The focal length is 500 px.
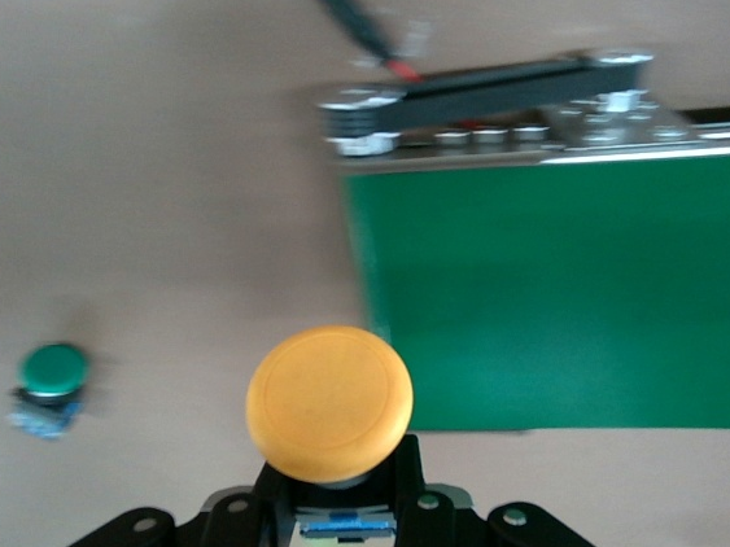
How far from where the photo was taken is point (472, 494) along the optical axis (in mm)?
420

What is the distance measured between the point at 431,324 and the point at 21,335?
0.310 meters

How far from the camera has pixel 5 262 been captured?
0.327 metres

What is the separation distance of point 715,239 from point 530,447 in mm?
241

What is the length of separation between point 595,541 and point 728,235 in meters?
0.372

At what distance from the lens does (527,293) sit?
0.694ft

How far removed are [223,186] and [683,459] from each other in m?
0.380

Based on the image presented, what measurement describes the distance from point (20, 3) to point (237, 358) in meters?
0.230

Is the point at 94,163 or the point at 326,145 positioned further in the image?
the point at 94,163

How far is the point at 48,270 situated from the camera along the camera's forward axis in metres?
0.327

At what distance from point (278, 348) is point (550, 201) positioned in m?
0.118

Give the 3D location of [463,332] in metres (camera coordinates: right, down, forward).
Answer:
(0.045, 0.027, 0.228)

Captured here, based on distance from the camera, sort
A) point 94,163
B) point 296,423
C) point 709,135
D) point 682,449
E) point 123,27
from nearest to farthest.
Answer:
1. point 296,423
2. point 709,135
3. point 123,27
4. point 94,163
5. point 682,449

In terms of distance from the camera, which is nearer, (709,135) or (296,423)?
(296,423)

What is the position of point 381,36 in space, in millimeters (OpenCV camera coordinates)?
(8, -106, 224)

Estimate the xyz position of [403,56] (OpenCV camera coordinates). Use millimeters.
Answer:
(18, -99, 227)

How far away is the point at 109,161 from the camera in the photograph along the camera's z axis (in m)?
0.276

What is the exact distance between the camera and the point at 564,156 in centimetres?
17.8

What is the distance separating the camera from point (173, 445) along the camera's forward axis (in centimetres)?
42.3

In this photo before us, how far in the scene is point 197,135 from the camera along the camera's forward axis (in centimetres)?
26.2

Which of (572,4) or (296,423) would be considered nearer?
(296,423)

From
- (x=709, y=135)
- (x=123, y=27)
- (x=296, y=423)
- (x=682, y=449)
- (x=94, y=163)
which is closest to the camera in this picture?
(x=296, y=423)

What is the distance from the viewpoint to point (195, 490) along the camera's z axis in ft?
1.511
